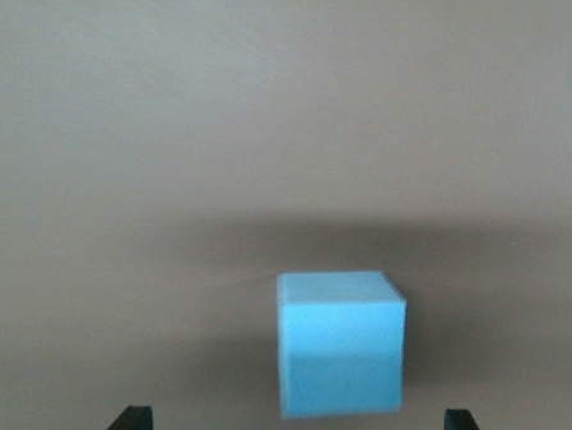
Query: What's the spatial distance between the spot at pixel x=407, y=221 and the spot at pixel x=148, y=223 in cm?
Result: 14.8 centimeters.
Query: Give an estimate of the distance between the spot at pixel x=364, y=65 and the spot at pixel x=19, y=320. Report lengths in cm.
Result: 24.0 centimeters.
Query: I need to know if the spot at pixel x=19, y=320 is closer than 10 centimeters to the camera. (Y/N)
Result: N.
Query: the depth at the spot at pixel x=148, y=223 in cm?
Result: 28.2 centimeters.
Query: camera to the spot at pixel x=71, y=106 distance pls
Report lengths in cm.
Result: 27.0 centimeters.
